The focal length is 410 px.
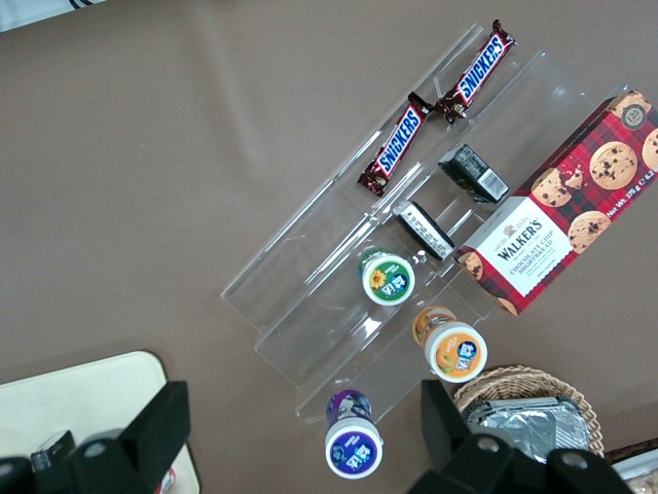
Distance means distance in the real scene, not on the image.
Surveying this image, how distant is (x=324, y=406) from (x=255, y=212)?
28.5cm

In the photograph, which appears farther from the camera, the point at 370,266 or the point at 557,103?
the point at 557,103

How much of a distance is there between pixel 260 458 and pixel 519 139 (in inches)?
23.42

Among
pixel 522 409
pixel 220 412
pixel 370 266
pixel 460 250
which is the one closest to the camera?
pixel 370 266

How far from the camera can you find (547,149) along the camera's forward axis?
0.573m

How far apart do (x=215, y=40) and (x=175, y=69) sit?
0.066 meters

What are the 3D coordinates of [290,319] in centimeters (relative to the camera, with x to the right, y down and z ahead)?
(-6.4, 10.8, 58.6)

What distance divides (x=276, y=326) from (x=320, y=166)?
0.237 meters

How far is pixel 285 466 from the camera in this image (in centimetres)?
61.1

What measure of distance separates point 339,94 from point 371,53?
0.069m

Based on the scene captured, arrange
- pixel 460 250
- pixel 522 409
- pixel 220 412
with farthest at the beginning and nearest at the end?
pixel 220 412 > pixel 522 409 > pixel 460 250

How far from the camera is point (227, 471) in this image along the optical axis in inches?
24.03

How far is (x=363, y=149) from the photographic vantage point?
569mm

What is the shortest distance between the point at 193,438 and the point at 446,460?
592 millimetres

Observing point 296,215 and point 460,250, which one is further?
point 296,215

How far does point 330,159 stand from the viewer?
1.871 ft

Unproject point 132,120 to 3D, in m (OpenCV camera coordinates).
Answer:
(-0.274, -0.166, 0.554)

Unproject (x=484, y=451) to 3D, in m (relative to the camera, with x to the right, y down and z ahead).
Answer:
(0.035, 0.049, 0.097)

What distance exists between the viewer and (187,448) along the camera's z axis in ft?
1.965

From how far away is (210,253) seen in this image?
57.6 centimetres

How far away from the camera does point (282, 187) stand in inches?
22.60

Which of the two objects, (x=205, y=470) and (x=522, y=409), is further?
(x=205, y=470)

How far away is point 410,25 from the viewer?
55.6cm
